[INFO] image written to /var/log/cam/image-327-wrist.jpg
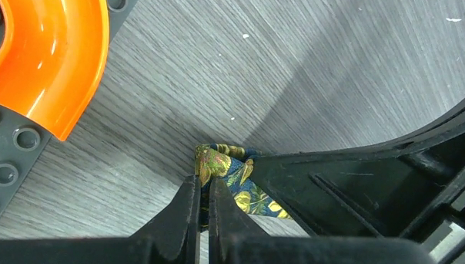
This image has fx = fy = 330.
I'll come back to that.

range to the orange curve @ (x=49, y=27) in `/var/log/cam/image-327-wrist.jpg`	10.7cm.
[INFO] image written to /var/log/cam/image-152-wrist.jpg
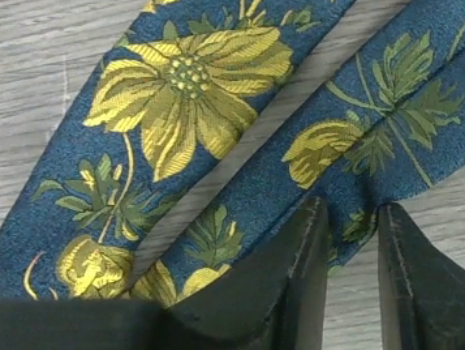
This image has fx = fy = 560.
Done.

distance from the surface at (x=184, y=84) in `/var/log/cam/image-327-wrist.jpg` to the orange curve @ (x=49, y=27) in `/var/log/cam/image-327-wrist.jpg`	7.2cm.
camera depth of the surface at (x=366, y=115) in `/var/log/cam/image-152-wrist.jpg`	13.7cm.
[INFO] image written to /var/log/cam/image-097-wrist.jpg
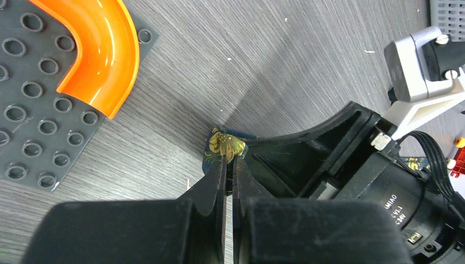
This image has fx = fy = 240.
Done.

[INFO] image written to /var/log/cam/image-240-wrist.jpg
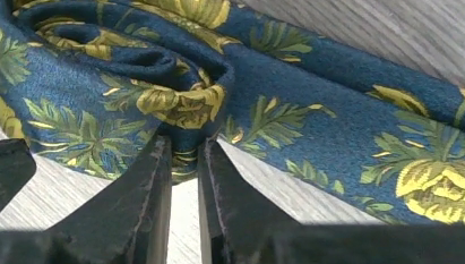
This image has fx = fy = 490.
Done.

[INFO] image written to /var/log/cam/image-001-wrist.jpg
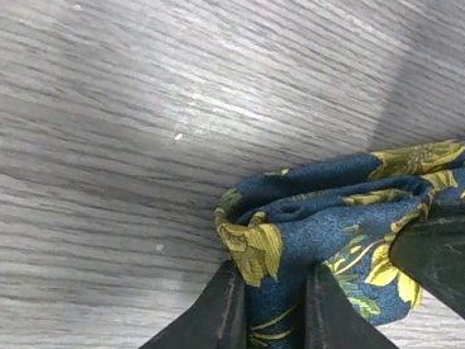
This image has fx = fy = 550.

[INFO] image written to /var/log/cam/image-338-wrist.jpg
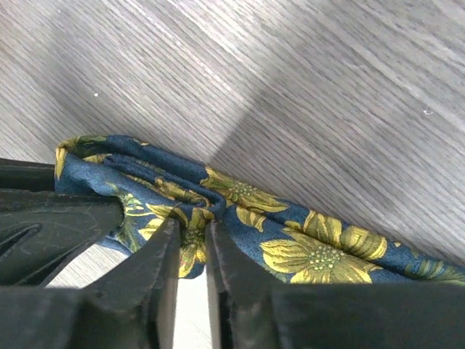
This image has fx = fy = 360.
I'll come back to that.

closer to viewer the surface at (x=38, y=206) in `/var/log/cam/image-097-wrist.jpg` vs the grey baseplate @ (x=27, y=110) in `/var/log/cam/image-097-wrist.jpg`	The grey baseplate @ (x=27, y=110) in `/var/log/cam/image-097-wrist.jpg`.
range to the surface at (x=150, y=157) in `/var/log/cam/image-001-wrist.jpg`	13.7cm.
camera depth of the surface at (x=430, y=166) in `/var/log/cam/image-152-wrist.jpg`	13.6cm.
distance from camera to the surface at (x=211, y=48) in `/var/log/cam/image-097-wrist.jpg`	19.3cm.
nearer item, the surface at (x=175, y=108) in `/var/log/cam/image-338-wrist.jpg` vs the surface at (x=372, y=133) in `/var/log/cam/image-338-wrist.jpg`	The surface at (x=372, y=133) in `/var/log/cam/image-338-wrist.jpg`.
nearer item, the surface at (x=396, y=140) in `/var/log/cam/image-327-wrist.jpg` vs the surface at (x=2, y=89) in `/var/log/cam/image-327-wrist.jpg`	The surface at (x=2, y=89) in `/var/log/cam/image-327-wrist.jpg`.
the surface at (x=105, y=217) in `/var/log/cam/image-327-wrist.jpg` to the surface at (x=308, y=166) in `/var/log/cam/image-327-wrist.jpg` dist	10.8cm.
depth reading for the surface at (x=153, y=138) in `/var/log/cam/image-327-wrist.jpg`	16.6cm.
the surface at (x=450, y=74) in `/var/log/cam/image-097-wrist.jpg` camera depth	13.0cm.
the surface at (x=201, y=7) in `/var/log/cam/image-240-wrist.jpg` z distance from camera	14.9cm.
